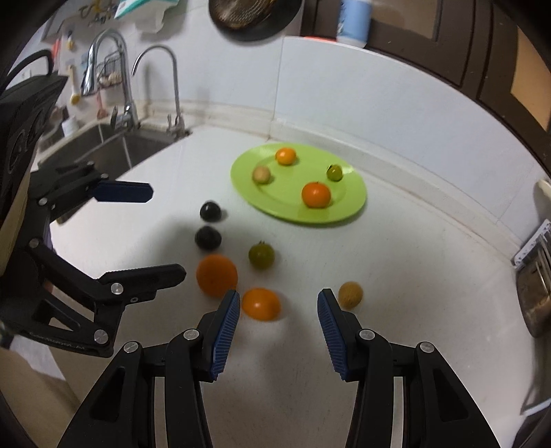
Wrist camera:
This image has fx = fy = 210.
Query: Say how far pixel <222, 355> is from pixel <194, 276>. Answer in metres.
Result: approx. 0.150 metres
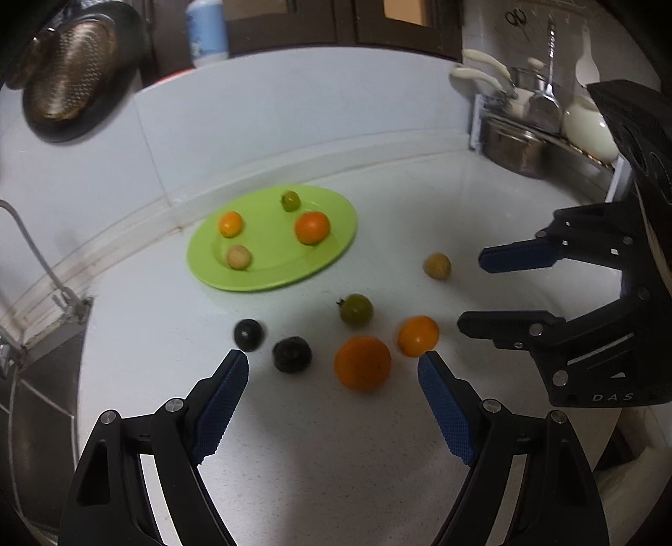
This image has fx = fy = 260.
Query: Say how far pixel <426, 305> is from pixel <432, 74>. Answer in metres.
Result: approx. 0.517 metres
